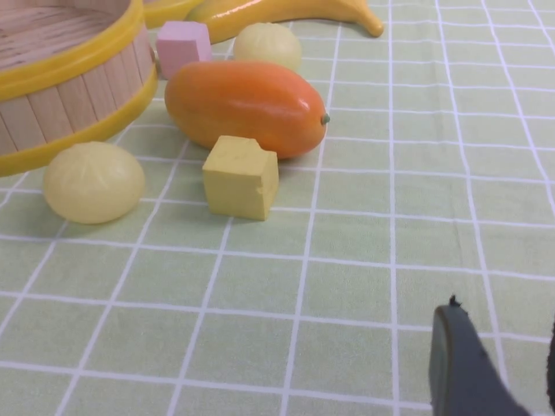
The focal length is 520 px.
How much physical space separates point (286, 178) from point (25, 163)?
0.174 metres

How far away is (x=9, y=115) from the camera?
0.337 meters

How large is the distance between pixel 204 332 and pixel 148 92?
22.7 cm

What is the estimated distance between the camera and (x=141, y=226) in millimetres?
316

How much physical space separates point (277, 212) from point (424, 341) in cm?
11.7

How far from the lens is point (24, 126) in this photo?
1.134ft

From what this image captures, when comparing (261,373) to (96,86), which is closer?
(261,373)

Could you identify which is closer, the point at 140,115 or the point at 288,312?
the point at 288,312

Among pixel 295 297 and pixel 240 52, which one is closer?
pixel 295 297

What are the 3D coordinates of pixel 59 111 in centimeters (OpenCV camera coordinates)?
(-14.1, -6.3, 35.2)

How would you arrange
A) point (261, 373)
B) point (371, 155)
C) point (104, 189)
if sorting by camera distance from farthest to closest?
point (371, 155), point (104, 189), point (261, 373)

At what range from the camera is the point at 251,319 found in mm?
261

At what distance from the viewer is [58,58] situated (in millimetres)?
338

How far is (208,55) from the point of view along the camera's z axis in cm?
44.3

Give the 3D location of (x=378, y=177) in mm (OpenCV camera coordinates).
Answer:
(66, -20, 337)

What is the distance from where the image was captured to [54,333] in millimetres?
264

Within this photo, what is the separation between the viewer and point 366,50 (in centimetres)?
46.7

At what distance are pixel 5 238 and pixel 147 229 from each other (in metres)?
0.082

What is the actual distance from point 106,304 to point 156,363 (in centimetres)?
4.8

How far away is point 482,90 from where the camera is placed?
0.408 meters

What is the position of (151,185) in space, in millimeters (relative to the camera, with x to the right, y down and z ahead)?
(-81, -15, 343)

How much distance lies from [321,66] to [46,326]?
0.299 meters

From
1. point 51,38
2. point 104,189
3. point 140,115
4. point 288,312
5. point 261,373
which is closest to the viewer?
point 261,373
